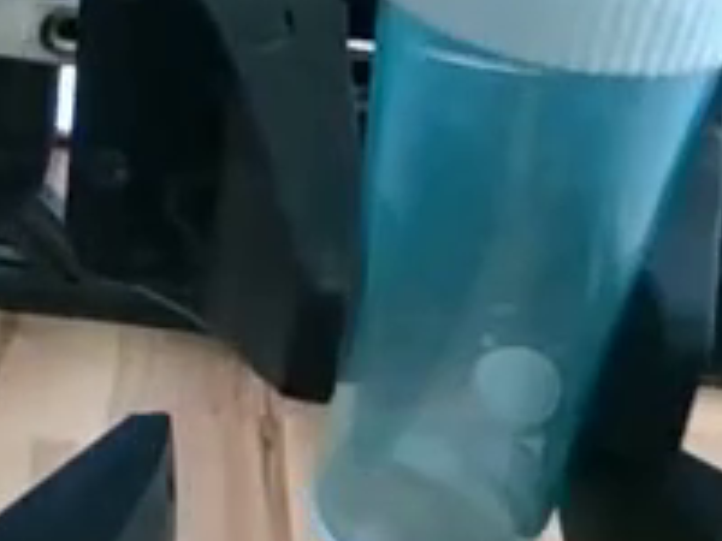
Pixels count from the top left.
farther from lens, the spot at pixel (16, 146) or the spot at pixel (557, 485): The spot at pixel (16, 146)
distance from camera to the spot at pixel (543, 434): 9.8 cm
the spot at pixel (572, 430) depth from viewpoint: 10.0 cm
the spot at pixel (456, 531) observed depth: 10.1 cm
